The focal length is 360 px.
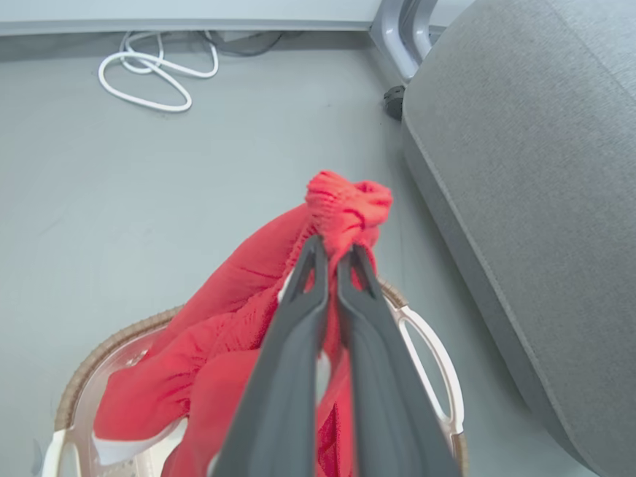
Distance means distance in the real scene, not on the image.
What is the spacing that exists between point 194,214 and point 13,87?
0.333m

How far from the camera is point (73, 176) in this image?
1.593ft

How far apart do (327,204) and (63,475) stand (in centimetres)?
28.5

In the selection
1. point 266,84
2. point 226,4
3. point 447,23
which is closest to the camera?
point 226,4

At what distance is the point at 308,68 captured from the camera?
683 mm

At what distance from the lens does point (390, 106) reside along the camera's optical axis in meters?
0.658

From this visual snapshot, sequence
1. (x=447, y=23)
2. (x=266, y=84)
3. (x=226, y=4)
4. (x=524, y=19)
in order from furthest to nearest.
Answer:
(x=447, y=23)
(x=266, y=84)
(x=226, y=4)
(x=524, y=19)

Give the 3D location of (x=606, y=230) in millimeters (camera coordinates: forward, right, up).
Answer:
(287, 249, 7)

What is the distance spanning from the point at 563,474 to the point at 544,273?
0.316m

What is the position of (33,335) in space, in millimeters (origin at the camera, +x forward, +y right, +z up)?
(402, -309, -105)

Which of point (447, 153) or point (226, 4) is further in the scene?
point (226, 4)

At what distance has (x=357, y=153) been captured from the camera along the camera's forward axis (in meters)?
0.620

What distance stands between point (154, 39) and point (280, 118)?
0.849ft

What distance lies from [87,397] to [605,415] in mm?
439

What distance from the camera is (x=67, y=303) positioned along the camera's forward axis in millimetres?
422

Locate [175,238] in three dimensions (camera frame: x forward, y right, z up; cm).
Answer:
(48.4, -18.7, 0.0)

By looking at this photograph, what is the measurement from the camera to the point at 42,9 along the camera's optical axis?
473mm

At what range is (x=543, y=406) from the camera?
15.40 inches

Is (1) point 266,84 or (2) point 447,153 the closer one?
(2) point 447,153

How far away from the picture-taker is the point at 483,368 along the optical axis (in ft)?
1.640

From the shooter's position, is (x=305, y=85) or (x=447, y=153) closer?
(x=447, y=153)

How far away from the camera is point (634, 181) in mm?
268

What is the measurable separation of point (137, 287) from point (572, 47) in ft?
1.750
